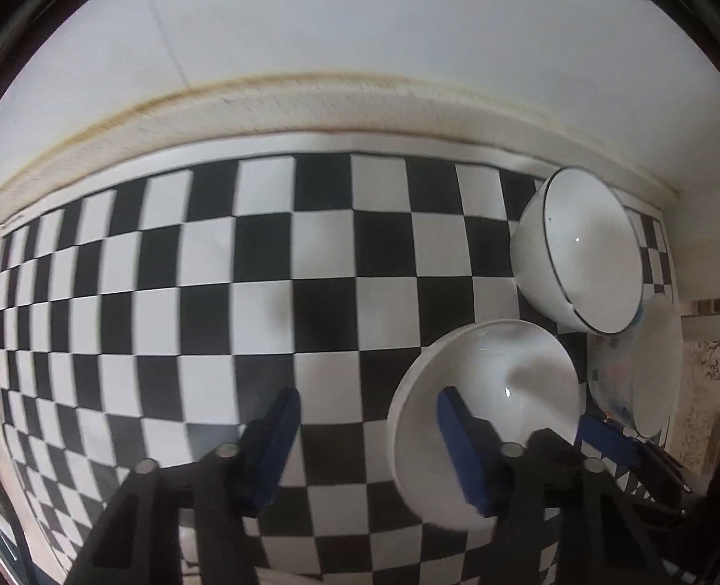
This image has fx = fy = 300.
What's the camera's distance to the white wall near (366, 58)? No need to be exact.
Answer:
Approximately 13 centimeters.
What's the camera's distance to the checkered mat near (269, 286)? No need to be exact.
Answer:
Approximately 16 centimeters.
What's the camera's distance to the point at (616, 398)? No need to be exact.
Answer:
Approximately 14 centimeters.
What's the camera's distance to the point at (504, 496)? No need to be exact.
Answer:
Approximately 6 centimeters.
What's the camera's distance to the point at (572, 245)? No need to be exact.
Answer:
Approximately 19 centimeters.
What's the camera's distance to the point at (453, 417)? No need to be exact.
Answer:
Approximately 9 centimeters.
